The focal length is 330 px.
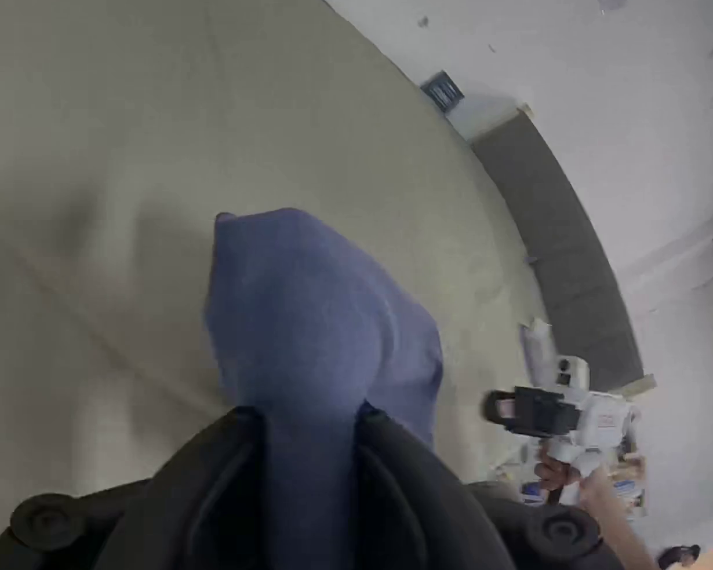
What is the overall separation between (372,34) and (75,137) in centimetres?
110.9

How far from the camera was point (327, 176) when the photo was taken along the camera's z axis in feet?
1.11

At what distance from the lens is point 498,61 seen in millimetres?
1035

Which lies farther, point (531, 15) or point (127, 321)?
point (531, 15)

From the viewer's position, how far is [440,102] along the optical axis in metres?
1.21

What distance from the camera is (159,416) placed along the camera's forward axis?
0.476 ft

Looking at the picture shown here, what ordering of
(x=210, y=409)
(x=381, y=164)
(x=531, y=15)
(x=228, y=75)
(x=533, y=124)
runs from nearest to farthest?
(x=210, y=409), (x=228, y=75), (x=381, y=164), (x=531, y=15), (x=533, y=124)

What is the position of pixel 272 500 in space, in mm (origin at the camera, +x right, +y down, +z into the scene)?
(-21, 62, 79)

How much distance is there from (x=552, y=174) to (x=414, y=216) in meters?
0.95

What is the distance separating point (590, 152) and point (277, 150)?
79.64 inches

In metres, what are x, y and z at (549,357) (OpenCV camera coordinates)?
(0.595, 0.228, 0.896)

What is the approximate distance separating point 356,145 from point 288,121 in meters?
0.13

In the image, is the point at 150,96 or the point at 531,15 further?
the point at 531,15

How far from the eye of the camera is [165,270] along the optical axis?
0.564 feet

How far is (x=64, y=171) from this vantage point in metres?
0.13

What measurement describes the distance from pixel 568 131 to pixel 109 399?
1966 mm

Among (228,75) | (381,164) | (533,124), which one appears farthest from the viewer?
(533,124)

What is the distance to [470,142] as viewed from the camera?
1.35 metres

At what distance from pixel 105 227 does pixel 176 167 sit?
0.07 metres

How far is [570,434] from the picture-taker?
31.6cm

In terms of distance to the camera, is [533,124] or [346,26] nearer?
[346,26]

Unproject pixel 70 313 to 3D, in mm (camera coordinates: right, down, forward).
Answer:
(-142, 18, 122)

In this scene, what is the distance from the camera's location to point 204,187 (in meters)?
0.21
